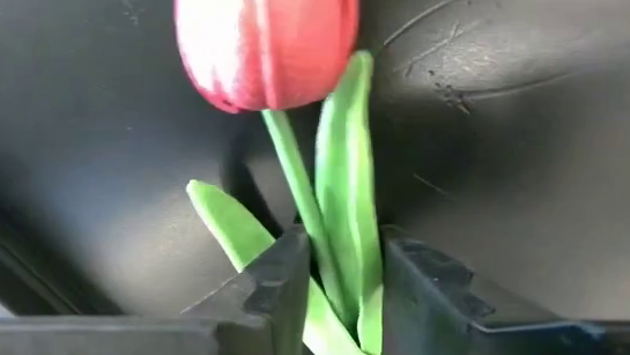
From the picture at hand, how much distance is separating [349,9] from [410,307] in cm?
6.3

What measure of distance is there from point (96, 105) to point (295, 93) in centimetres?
5.9

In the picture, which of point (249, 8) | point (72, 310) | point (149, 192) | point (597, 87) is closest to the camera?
point (249, 8)

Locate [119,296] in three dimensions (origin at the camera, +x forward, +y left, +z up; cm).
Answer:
(12.6, 6.6, -4.0)

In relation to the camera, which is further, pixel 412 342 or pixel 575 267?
pixel 575 267

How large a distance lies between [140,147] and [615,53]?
0.117 metres

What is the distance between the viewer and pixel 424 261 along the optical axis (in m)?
0.080

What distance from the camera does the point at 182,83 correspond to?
0.093 meters

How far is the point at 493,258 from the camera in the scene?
10.8 centimetres

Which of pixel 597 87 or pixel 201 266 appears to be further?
pixel 201 266

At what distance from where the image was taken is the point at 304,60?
68 mm

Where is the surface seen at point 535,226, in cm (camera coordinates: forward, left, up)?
(10.3, -6.1, -1.3)

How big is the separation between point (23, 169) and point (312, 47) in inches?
3.74

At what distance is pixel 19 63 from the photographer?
93 millimetres

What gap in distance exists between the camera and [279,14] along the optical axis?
6.3cm

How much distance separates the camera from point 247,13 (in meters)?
0.063

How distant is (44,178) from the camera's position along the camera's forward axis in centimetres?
10.8
